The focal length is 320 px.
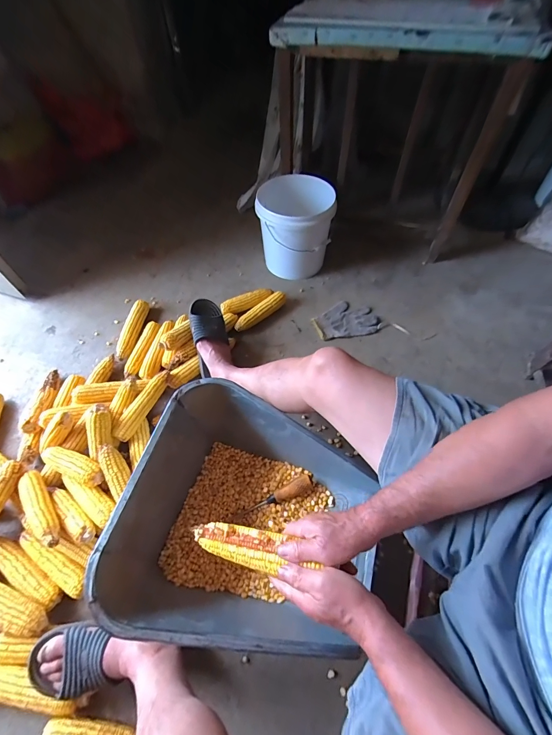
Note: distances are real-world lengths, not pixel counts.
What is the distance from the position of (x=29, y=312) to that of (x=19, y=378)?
31.6 cm

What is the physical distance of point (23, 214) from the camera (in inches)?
72.22

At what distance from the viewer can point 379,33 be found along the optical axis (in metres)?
0.863

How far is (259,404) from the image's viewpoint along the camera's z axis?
0.713 metres

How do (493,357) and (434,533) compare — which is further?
(493,357)

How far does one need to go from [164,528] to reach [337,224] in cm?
123.5

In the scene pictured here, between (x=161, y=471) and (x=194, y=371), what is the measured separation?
0.312 meters

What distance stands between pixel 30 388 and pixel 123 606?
80.0 centimetres

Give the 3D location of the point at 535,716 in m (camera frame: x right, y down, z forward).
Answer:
(0.219, 0.294, 0.286)

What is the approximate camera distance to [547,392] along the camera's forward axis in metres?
0.339

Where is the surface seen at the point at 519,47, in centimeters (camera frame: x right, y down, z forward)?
(55.0, -72.6, 69.6)

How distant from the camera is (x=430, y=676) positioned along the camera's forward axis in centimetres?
31.8

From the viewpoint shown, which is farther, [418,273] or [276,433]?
[418,273]

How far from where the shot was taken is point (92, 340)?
3.694 ft

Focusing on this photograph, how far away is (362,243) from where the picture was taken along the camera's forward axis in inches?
52.83

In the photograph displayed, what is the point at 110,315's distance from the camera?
3.925 feet

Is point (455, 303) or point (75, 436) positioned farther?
point (455, 303)

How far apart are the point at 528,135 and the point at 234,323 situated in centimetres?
124.2

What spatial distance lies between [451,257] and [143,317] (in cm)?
119.4

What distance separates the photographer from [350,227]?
1310mm

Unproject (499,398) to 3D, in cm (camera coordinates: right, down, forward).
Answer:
(66.2, 9.0, 96.1)

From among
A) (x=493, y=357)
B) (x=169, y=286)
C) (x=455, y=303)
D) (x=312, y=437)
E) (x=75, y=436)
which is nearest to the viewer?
(x=312, y=437)

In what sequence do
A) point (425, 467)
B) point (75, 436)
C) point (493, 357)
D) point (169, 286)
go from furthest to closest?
point (169, 286), point (493, 357), point (75, 436), point (425, 467)
